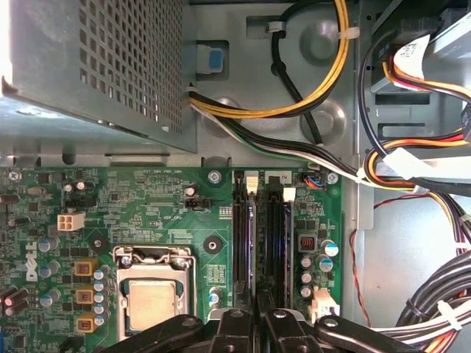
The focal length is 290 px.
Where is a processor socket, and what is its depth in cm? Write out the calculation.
Pixel: (151, 294)
Edges: (116, 293), (196, 289)
Size in the image = √((196 - 116)² + (293 - 289)²) = 80 px
True size ≈ 5.0 cm
Distance from the camera = focal length · true size / size in the image = 290 · 5.0 / 80 = 18.1 cm
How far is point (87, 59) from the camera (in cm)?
6.4
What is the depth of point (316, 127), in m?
0.187
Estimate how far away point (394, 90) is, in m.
0.171
